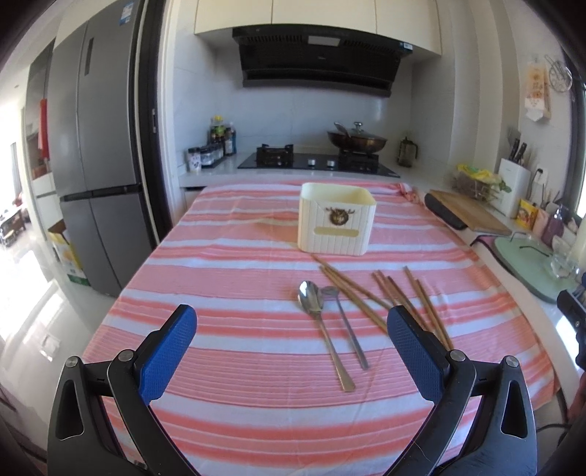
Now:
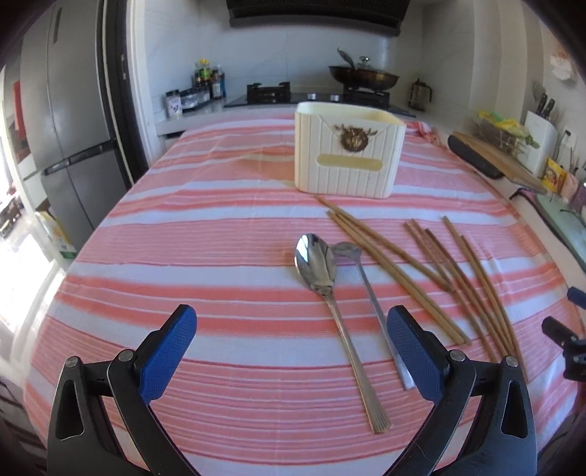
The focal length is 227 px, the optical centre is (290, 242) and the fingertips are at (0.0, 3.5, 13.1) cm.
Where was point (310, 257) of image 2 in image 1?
[308, 295]
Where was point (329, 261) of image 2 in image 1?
[319, 297]
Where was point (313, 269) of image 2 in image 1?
[309, 301]
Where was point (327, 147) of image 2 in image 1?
[321, 222]
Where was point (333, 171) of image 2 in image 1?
[324, 238]
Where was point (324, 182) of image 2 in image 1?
[318, 245]
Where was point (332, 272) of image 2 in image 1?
[321, 303]
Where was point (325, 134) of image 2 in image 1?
[319, 213]
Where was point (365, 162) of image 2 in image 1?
[346, 231]
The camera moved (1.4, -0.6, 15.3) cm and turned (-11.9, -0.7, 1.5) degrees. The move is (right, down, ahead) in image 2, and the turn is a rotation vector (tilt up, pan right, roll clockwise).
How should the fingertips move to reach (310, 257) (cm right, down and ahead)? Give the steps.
Match in image 1: (308, 295)
Lens distortion: too large to triangulate
Depth ≈ 22.4 cm
Right of the camera = (x - centre x) · depth / focal length = (310 - 290) · 22.4 / 227 = 2.0 cm
Down from the camera = (y - centre y) · depth / focal length = (257 - 242) · 22.4 / 227 = 1.5 cm
Offset = (right, down, depth) - fingertips = (2.0, 1.5, 22.4) - (0.0, 3.5, 13.1) = (2.0, -2.0, 9.3) cm
Between the fingers? no
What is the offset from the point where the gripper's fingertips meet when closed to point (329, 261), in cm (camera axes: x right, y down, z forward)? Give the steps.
Match in image 1: (319, 297)
Lens distortion: too large to triangulate
Depth ≈ 22.7 cm
Right of the camera = (x - centre x) · depth / focal length = (329 - 290) · 22.7 / 227 = 3.9 cm
Down from the camera = (y - centre y) · depth / focal length = (261 - 242) · 22.7 / 227 = 1.9 cm
Offset = (right, down, depth) - fingertips = (3.9, 1.9, 22.7) - (0.0, 3.5, 13.1) = (3.9, -1.6, 9.6) cm
Between the fingers? no
